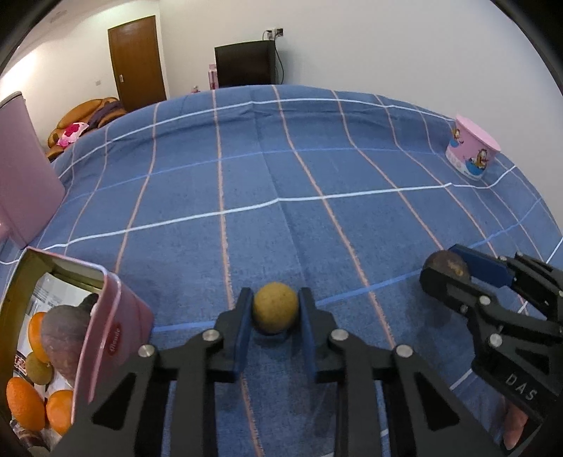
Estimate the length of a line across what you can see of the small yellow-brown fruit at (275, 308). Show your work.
Actual size ~ 2.8 cm
Endpoints: (275, 281), (275, 334)
Size in pixels = 334 - 281 = 53 px
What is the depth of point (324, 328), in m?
0.08
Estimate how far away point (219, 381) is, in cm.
6.6
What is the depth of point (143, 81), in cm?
248.1
